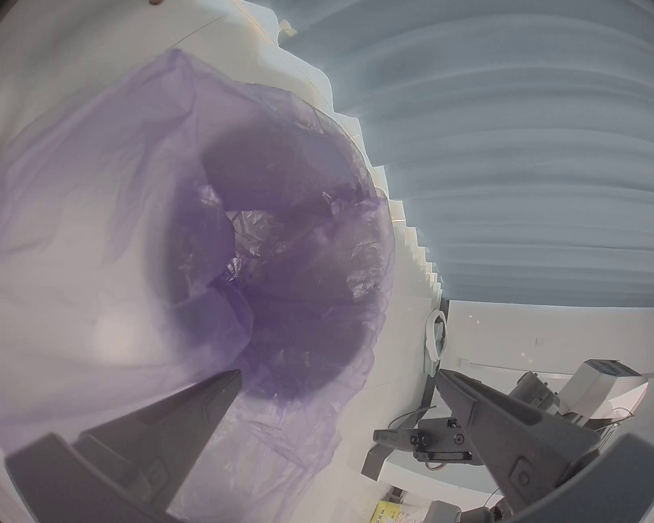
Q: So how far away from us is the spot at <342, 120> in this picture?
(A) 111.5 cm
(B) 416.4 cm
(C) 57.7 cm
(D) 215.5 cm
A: (C)
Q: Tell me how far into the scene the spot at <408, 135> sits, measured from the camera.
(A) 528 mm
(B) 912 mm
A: (A)
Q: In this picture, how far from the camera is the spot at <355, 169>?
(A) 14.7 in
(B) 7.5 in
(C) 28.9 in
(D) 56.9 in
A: (B)
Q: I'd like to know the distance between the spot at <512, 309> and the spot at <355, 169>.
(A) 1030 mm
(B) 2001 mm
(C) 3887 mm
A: (B)
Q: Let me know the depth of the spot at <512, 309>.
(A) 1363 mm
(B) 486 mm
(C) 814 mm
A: (A)
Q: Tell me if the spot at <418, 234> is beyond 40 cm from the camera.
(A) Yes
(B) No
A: (A)
